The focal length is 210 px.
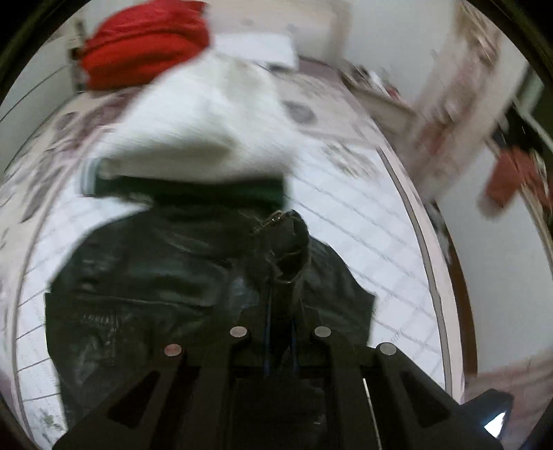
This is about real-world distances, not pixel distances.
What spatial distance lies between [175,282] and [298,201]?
0.846 ft

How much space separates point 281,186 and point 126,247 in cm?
27.9

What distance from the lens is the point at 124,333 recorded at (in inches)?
8.43

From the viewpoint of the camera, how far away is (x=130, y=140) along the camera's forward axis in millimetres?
236

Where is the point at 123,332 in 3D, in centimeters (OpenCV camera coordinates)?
(-21.0, 13.4, 21.5)

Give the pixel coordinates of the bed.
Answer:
[363,221]

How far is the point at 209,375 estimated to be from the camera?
0.175ft

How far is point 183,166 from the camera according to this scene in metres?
0.29

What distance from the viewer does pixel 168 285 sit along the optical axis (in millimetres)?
266

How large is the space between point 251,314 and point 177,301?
220 mm

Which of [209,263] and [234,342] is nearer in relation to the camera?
[234,342]

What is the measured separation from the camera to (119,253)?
26.8cm

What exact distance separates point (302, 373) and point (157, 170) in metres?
0.33

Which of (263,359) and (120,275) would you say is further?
(120,275)

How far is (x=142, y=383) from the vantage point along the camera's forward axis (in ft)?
0.15

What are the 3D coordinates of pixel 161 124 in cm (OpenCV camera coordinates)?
(-16.5, -16.0, 24.3)

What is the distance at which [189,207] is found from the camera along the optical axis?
33.0cm

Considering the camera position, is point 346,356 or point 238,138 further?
point 238,138
